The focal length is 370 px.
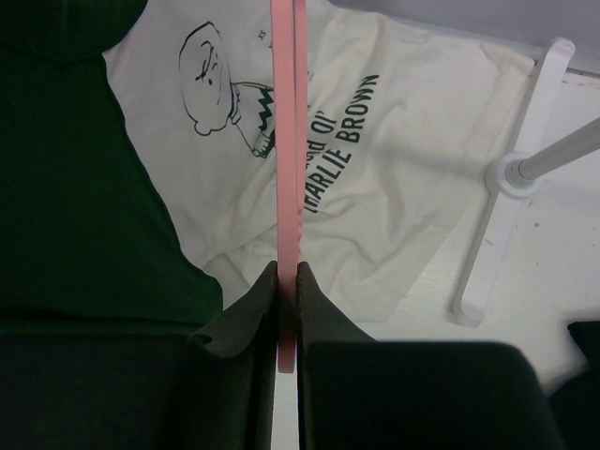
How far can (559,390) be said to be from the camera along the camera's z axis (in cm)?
39.6

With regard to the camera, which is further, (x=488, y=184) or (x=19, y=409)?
(x=488, y=184)

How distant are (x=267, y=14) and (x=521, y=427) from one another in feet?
1.484

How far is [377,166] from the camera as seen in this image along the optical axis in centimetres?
44.4

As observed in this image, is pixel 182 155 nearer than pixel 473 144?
Yes

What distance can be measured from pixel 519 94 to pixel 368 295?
1.050 feet

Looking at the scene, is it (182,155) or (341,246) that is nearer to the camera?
(182,155)

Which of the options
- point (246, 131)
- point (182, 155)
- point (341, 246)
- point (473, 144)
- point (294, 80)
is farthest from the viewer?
point (473, 144)

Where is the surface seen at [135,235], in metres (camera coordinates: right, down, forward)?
(-0.107, 0.005, 0.229)

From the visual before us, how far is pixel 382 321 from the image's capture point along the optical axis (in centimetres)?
43.1

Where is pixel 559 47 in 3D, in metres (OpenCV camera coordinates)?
(0.319, -0.228, 0.455)

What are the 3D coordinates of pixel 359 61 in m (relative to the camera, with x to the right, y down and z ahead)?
(0.068, -0.211, 0.461)

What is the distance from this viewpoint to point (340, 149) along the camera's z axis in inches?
17.03

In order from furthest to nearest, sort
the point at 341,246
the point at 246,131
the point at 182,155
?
the point at 341,246, the point at 246,131, the point at 182,155

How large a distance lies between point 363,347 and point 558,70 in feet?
1.823

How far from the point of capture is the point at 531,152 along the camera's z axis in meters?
0.437

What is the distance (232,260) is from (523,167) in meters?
0.348

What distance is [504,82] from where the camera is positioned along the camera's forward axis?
1.523 ft

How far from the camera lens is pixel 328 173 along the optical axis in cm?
43.1

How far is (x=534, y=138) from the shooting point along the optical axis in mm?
441

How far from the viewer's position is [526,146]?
1.444 ft

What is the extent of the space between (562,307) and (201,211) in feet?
1.404

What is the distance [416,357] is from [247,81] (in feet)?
1.336
